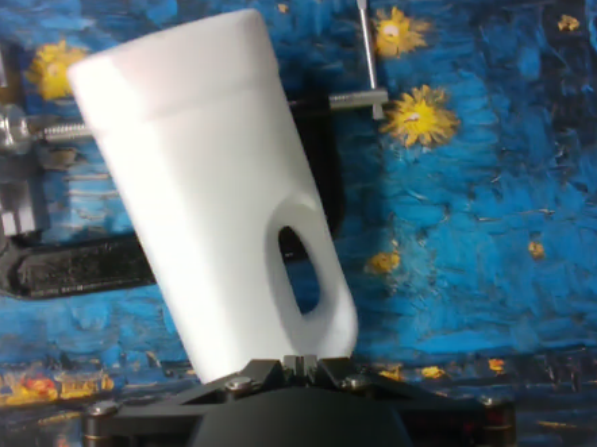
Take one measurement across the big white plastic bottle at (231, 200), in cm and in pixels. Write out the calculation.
True span: about 12.0 cm
Edges: (136, 230), (311, 175)
Span in pixels = sqrt((311 - 136)^2 + (230 - 175)^2) = 183 px
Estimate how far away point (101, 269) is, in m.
0.485
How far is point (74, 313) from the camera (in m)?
0.492
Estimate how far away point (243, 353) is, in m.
0.397
